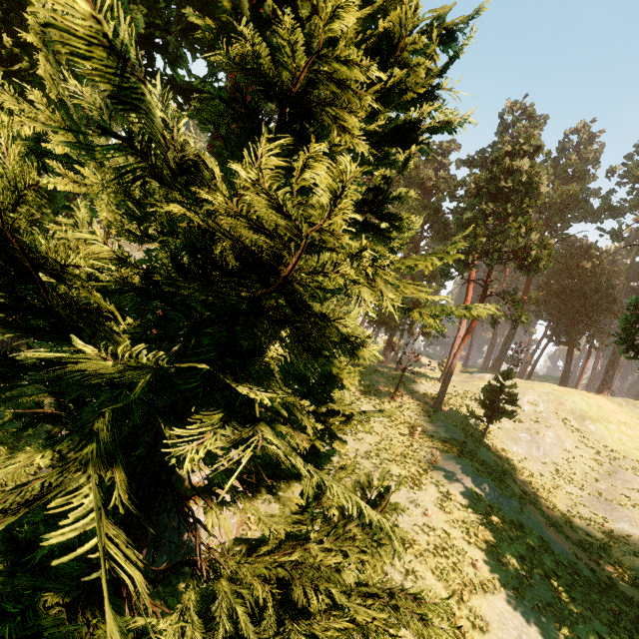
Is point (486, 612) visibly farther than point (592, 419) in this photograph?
No

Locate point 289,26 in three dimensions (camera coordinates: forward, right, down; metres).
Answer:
(1.89, -0.18, -1.74)

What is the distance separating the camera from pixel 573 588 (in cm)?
1315

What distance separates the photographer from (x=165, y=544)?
1141cm

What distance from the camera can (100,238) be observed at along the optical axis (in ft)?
7.47

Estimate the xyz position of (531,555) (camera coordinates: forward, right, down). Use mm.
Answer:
(13891, 9224, 10266)

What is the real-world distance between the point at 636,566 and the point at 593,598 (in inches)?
326

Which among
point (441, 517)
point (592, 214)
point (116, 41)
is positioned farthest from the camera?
point (592, 214)

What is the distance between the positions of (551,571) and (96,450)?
18862 mm

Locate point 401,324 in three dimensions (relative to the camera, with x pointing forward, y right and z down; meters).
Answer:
(40.28, 10.39, 0.69)

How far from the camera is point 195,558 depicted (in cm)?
477

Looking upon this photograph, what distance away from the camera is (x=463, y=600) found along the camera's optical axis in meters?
11.2

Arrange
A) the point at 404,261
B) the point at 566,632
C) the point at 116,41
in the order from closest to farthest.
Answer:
the point at 116,41, the point at 404,261, the point at 566,632

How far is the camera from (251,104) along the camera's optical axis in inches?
82.0

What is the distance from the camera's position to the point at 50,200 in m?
10.9

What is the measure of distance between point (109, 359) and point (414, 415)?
2462 cm

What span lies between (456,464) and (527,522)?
3.89m

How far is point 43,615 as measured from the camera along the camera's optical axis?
8.66ft

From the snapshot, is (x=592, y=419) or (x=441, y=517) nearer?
(x=441, y=517)

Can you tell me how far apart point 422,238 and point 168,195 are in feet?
176

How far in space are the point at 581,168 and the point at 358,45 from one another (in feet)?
205

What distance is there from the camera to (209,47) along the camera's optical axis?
929 inches

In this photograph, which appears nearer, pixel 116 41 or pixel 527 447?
pixel 116 41
